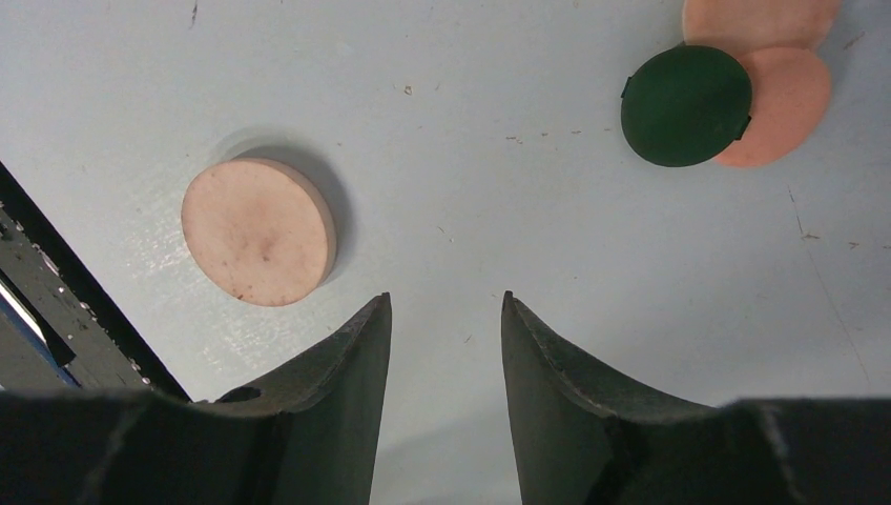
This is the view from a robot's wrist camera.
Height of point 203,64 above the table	0 in
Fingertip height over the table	4 in
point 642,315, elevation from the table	0 in
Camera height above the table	9 in
